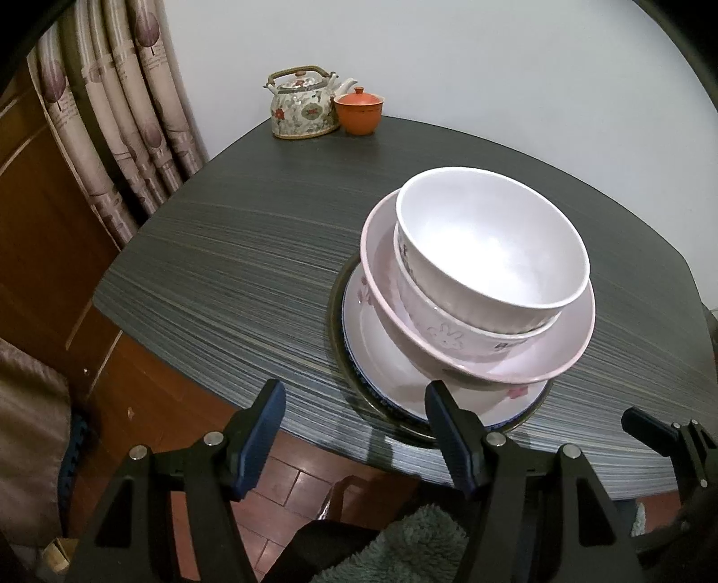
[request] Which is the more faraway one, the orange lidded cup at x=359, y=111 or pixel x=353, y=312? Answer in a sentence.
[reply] Checking the orange lidded cup at x=359, y=111 against pixel x=353, y=312, the farther from the camera turns out to be the orange lidded cup at x=359, y=111.
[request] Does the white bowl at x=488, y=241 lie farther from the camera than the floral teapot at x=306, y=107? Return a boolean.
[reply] false
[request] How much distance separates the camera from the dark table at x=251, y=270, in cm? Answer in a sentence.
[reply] Along the camera's viewing axis, the dark table at x=251, y=270 is 26.8 centimetres out.
